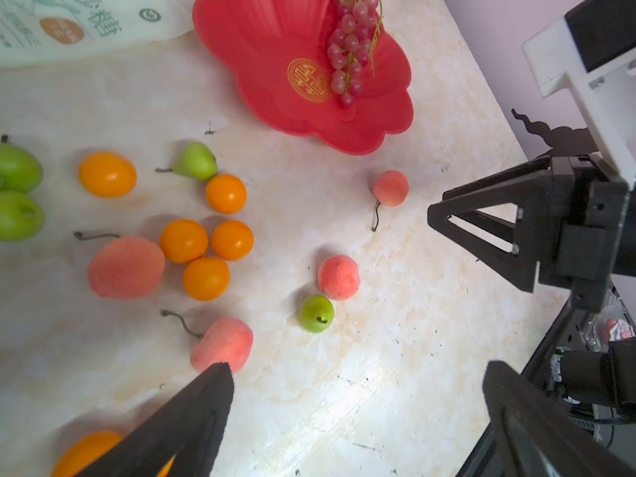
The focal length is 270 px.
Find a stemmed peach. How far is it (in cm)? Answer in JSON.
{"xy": [222, 345], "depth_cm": 18.4}
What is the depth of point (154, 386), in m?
0.192
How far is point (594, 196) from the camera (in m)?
0.126
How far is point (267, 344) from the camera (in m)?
0.234
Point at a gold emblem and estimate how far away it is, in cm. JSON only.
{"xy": [308, 80], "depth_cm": 33.7}
